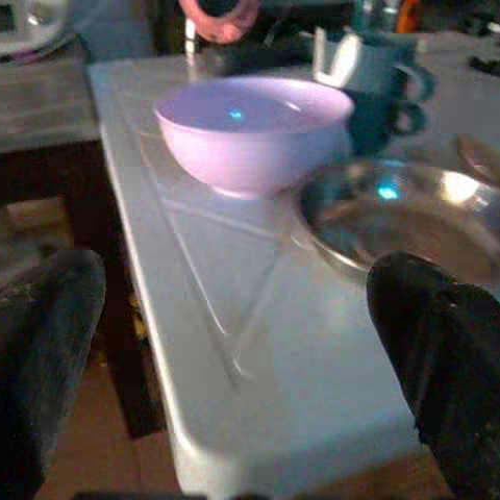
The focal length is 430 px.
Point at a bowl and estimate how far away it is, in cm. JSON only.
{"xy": [266, 146], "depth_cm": 26.8}
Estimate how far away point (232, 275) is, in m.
0.26
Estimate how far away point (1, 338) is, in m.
0.06
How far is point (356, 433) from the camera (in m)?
0.18
